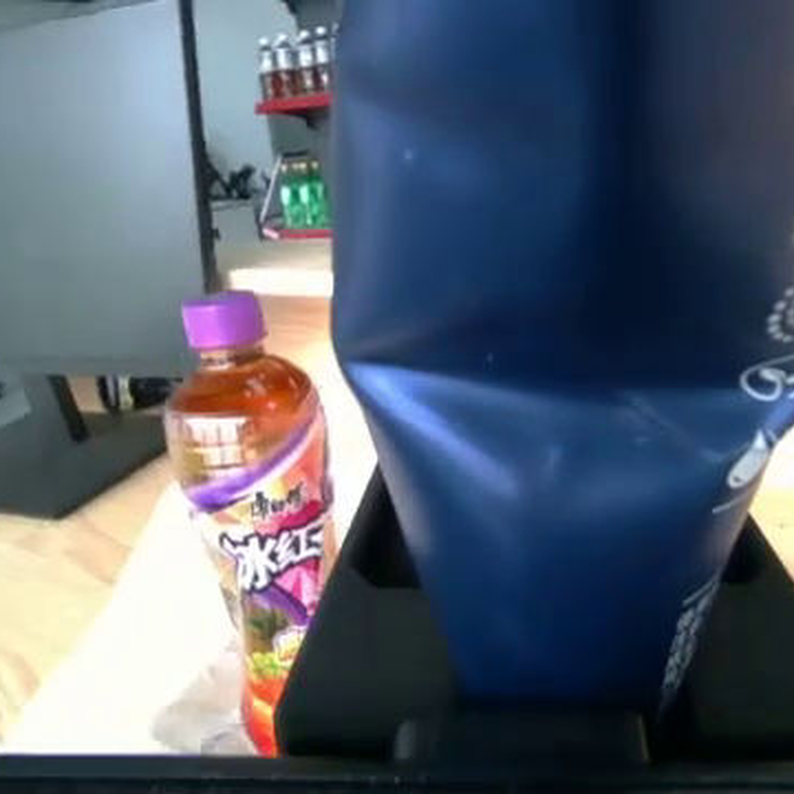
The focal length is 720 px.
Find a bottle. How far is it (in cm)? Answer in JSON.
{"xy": [245, 420], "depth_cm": 29.5}
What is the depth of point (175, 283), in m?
0.57
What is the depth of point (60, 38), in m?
0.53
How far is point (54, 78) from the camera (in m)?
0.54
